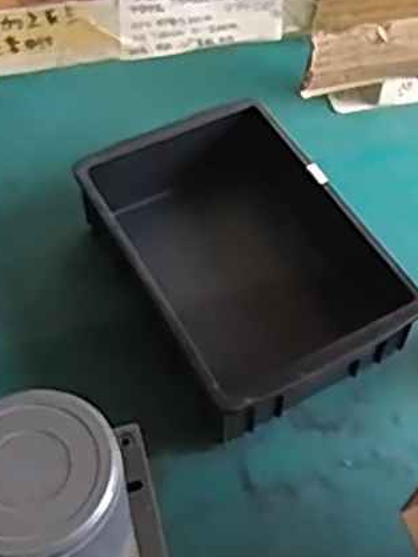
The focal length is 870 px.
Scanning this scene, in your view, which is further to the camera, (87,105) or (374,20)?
(87,105)

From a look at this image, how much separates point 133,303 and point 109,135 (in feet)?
0.73

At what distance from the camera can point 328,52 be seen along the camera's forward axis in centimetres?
46.2

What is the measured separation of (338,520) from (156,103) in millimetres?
487

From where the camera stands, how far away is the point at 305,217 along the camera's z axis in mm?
860

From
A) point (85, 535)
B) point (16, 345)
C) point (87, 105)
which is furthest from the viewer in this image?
point (87, 105)

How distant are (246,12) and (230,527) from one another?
41.9 cm

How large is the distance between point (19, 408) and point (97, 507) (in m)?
0.06

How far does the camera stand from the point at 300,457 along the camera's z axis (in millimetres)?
736

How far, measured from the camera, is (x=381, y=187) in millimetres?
919

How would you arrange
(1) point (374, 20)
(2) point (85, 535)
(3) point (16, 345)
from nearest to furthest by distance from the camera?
1. (2) point (85, 535)
2. (1) point (374, 20)
3. (3) point (16, 345)

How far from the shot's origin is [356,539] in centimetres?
70.2

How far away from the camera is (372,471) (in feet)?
2.41

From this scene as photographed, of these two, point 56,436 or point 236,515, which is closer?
point 56,436

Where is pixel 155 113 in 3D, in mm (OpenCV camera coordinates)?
(-60, -181, 952)

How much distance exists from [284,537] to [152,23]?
43.3 cm

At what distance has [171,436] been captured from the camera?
2.398 ft

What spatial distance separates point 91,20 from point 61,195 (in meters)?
0.49

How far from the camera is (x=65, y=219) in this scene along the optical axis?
0.88 meters

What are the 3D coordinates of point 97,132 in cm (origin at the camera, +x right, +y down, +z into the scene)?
(-12.0, -15.8, 94.2)

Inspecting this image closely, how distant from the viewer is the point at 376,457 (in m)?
0.74

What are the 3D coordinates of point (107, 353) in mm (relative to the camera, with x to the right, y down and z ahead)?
(-87, 64, 773)

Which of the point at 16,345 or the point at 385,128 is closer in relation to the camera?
the point at 16,345
